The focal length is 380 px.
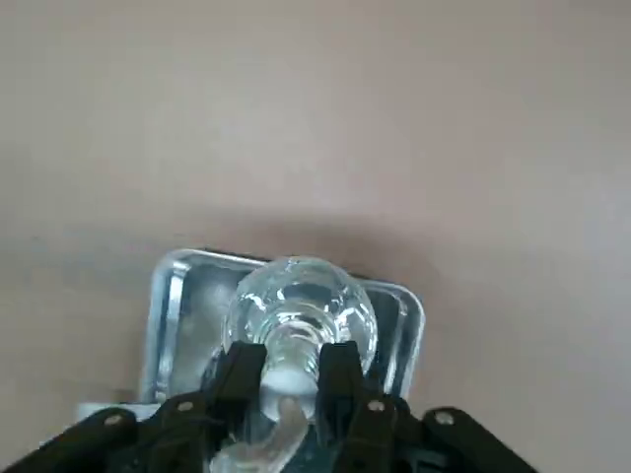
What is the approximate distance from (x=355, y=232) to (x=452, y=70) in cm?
14.2

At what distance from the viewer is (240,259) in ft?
0.928

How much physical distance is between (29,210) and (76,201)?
0.038 meters

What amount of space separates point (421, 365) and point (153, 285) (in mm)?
221

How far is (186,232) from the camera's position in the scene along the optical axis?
11.70 inches

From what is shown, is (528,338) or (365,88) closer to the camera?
(365,88)

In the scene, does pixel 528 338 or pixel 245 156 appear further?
pixel 528 338

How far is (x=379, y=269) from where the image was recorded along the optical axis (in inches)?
11.96

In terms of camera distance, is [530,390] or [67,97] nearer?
[67,97]

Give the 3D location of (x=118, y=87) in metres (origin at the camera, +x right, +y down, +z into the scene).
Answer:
(-0.149, -0.115, 0.282)

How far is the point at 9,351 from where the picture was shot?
307mm

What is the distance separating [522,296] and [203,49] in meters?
0.314

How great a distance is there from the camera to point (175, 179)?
29.2 centimetres

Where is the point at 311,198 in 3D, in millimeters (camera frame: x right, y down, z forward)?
(-6, -32, 295)

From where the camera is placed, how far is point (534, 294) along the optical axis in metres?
0.308

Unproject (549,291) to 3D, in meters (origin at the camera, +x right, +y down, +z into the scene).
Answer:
(0.188, 0.041, 0.308)

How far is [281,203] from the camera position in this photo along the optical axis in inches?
11.63

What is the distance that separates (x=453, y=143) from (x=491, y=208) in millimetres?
60

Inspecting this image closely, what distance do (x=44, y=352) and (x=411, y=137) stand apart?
34.0cm

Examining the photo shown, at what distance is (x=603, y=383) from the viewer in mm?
319

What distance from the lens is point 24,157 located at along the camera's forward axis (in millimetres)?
287
